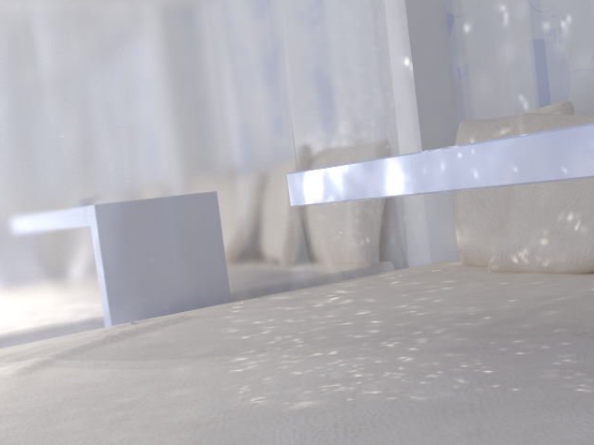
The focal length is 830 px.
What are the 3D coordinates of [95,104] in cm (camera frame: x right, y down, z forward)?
(-60, -35, 253)

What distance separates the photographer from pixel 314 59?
2.95 meters

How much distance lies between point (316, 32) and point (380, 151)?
1.62 ft

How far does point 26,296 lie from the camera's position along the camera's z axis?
2.44m

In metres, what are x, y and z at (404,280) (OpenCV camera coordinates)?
(0.33, 0.18, 2.53)

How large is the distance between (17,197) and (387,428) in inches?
67.3

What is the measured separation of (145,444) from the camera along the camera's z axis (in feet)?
3.56

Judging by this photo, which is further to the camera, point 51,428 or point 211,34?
point 211,34

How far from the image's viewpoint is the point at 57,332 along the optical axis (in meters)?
2.46

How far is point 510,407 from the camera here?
1041 millimetres

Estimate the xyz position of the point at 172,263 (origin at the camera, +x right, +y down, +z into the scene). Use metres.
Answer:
(-0.39, 0.13, 2.65)

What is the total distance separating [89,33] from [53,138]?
0.33 meters

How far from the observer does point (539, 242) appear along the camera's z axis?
2312mm

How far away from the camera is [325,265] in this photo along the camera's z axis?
291 cm

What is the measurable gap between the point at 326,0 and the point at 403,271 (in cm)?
101

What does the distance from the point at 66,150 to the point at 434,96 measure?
139 cm

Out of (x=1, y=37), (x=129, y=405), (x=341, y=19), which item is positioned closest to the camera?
(x=129, y=405)

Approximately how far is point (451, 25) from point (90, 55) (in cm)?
140

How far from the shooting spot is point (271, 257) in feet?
9.32

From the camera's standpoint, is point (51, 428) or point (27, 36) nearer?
point (51, 428)

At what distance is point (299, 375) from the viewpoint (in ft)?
4.44

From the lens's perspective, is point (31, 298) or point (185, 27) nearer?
point (31, 298)

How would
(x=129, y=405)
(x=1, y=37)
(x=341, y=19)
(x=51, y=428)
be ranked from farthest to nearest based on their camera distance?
(x=341, y=19), (x=1, y=37), (x=129, y=405), (x=51, y=428)
